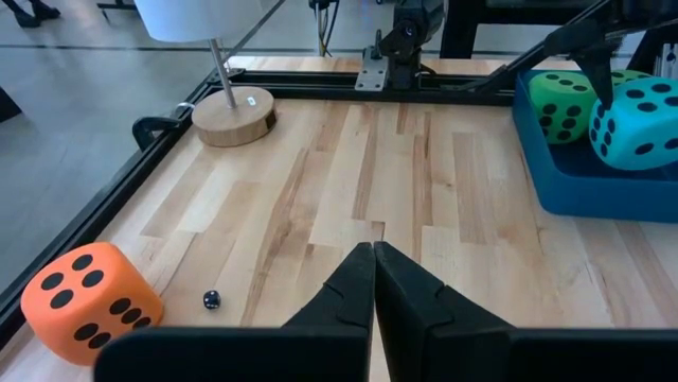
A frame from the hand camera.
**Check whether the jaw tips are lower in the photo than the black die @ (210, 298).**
No.

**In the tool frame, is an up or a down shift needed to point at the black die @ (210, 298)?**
It's down.

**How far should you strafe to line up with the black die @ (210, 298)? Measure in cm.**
Roughly 14.6 centimetres to the left.

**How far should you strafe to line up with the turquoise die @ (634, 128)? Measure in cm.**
Roughly 30.6 centimetres to the right.

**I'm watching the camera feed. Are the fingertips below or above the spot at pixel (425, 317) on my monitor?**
In the picture, the fingertips are above the spot at pixel (425, 317).

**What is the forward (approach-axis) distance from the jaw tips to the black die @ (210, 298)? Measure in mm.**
Around 196 millimetres to go.

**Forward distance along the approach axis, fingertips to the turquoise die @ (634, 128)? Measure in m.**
About 0.276 metres, forward only.

